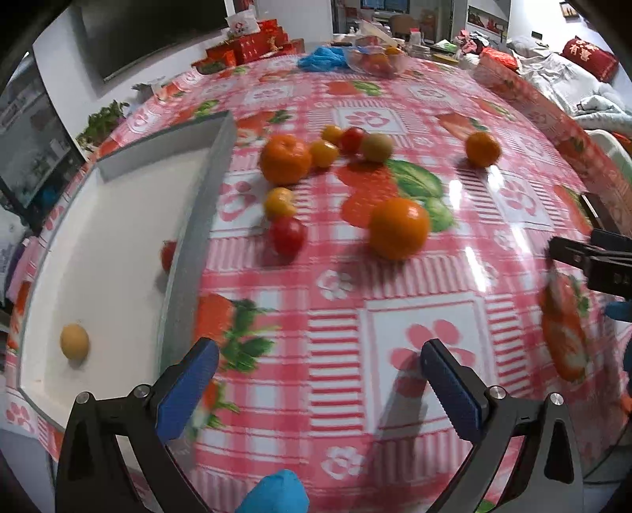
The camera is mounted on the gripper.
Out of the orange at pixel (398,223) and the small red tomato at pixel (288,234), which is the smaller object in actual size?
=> the small red tomato
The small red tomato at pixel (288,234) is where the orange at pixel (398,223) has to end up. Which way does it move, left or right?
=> left
